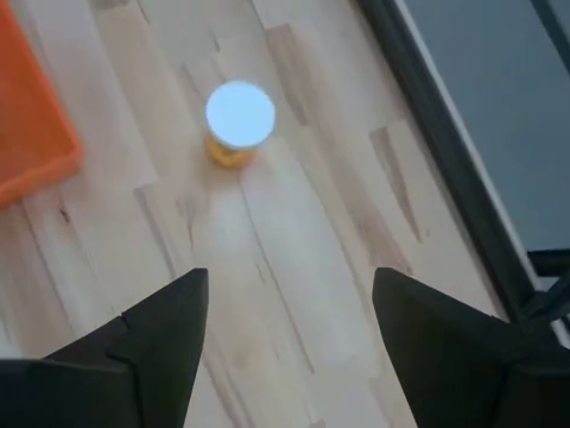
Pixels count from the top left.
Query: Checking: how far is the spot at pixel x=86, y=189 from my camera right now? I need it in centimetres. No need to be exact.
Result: Estimated at 28 centimetres.
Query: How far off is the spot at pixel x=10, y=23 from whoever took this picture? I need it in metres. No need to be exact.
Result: The spot at pixel x=10, y=23 sits about 0.23 metres away.
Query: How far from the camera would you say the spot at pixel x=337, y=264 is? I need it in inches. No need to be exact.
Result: The depth is 12 inches.
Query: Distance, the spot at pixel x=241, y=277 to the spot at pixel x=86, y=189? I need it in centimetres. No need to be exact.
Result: It comes to 13 centimetres.
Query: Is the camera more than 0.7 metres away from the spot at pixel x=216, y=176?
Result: no
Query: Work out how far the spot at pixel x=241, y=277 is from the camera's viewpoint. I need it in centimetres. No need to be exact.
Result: I'd say 29 centimetres.
